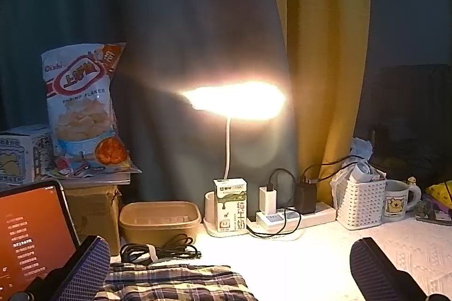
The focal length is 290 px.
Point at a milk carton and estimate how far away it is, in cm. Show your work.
Pixel: (230, 207)
Edge pixels: (230, 178), (231, 231)
Size in pixels = √((231 − 230)² + (231 − 178)²) = 53 px
Actual size ≈ 11.4 cm
Distance = focal length × actual size ÷ size in pixels = 290 × 11.4 ÷ 53 = 62.4 cm
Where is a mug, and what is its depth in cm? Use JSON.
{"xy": [400, 204], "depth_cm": 60.0}
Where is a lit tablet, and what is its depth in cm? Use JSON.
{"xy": [1, 246], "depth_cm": 30.5}
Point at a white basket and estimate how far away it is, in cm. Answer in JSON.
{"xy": [360, 200], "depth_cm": 57.9}
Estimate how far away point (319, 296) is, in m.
0.395
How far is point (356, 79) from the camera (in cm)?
56.8
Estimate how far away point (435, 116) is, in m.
0.847
